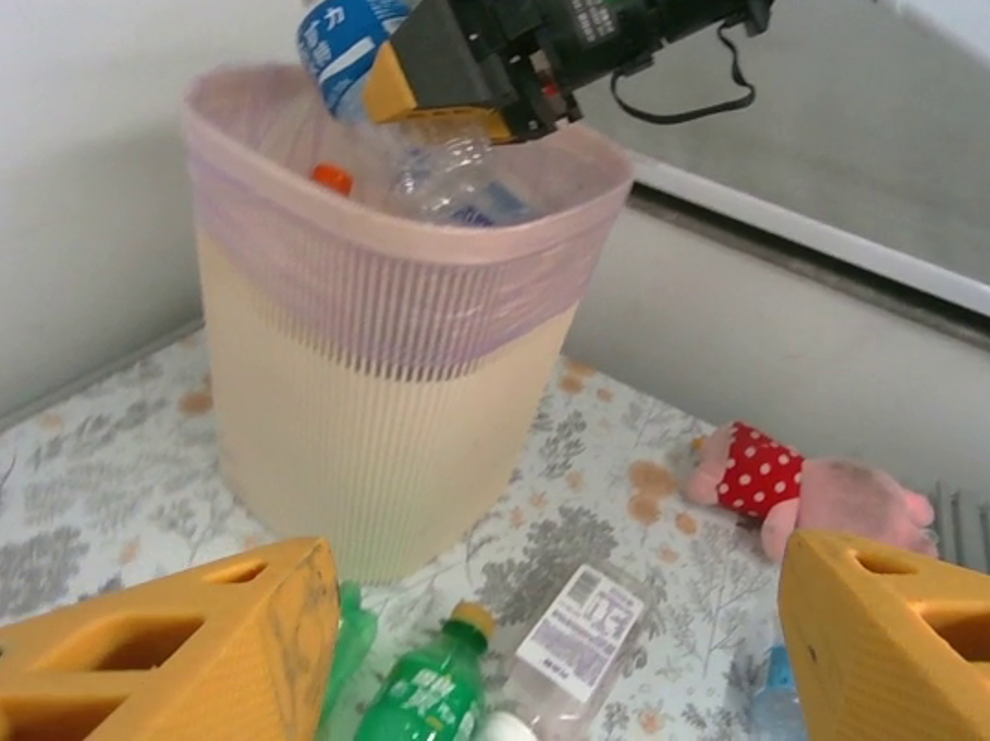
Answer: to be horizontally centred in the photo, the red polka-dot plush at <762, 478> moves left.
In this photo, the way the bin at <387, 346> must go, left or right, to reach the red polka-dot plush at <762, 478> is right.
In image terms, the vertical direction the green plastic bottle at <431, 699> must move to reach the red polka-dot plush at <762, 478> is up.
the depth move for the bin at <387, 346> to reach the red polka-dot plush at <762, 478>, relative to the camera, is farther
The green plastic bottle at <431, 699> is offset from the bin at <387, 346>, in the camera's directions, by 0.9 in right, 7.7 in down and 0.3 in forward.
